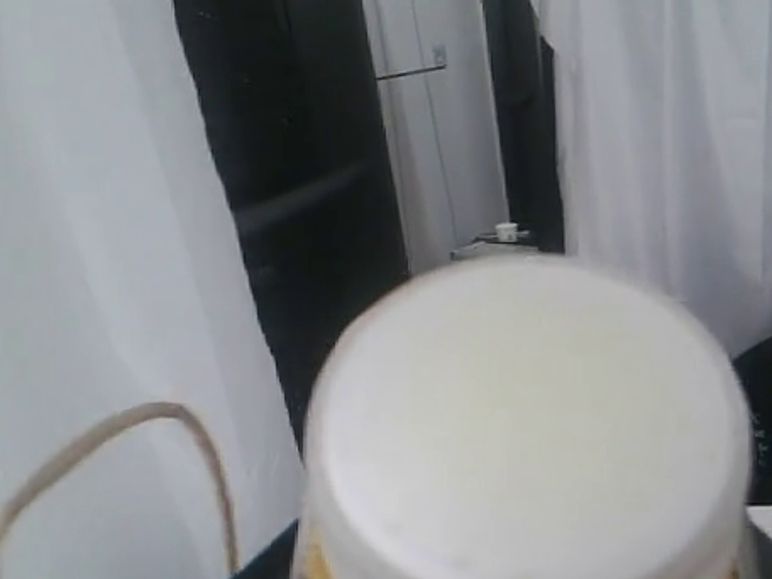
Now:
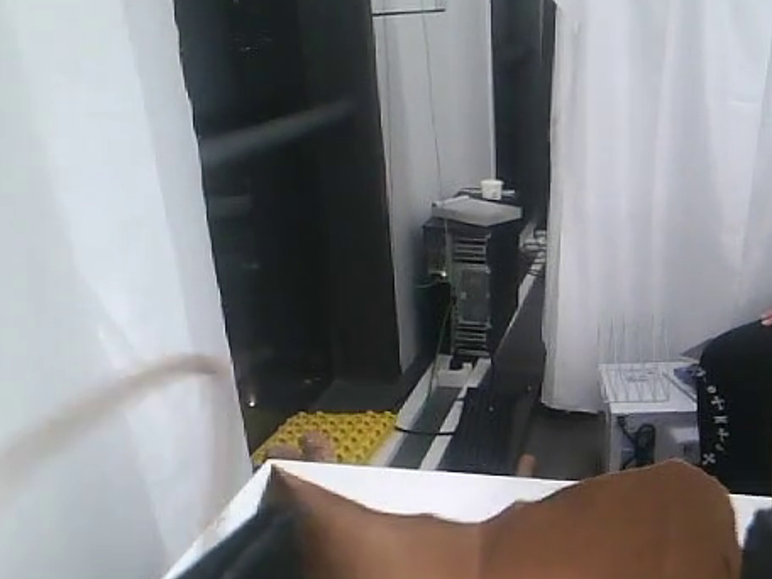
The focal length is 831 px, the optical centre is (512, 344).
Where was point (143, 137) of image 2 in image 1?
[169, 217]
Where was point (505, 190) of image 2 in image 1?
[520, 231]
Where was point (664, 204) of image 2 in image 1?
[678, 226]
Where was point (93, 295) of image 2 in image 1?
[135, 371]
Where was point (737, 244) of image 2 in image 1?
[756, 258]
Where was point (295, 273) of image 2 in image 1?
[324, 332]
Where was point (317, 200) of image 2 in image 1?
[339, 260]
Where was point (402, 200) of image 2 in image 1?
[419, 249]
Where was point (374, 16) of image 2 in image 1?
[378, 80]
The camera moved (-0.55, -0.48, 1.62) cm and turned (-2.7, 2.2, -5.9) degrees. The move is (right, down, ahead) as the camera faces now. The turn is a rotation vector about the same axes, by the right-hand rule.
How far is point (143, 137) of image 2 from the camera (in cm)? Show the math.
In image 1: (169, 217)
Lens distortion: small
Without the rotation = (169, 217) rotated by (2.7, -2.2, 5.9) degrees = (145, 137)
Shift in x = 145 − 143 = 2 px, too small to triangulate
Estimated depth ≈ 63.6 cm
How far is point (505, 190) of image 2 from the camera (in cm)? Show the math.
In image 1: (520, 231)
Lens distortion: small
Without the rotation = (520, 231) rotated by (2.7, -2.2, 5.9) degrees = (502, 191)
Shift in x = 502 − 505 = -3 px, too small to triangulate
Estimated depth ≈ 238.1 cm
